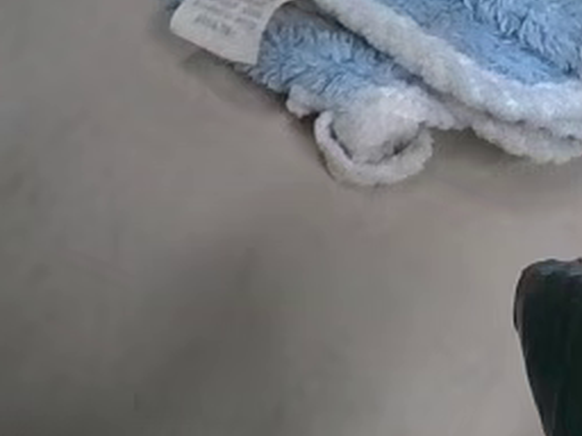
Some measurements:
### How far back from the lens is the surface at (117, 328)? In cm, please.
roughly 14.4 cm

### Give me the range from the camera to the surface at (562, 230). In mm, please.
roughly 183 mm

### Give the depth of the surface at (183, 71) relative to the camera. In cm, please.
roughly 18.5 cm

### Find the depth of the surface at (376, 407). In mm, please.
roughly 149 mm

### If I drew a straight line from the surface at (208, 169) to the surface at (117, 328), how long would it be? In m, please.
roughly 0.040 m

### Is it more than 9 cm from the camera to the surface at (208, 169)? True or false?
true

